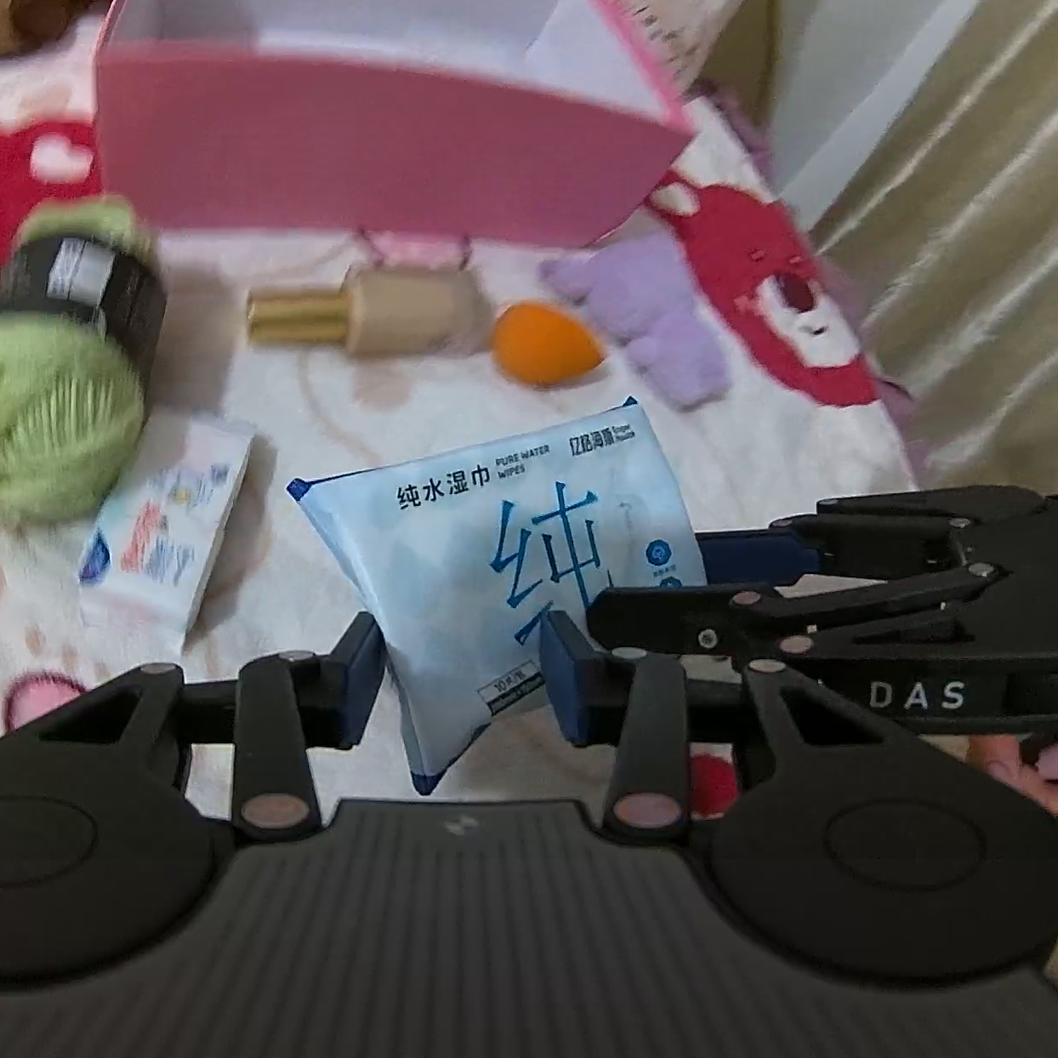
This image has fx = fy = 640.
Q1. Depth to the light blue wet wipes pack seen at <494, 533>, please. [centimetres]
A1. 16.0

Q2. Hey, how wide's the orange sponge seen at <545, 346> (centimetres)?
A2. 5.4

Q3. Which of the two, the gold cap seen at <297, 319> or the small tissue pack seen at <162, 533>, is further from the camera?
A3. gold cap

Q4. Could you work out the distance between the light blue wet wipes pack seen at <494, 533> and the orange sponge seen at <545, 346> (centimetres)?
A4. 15.3

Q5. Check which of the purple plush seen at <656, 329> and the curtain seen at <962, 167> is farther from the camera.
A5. curtain

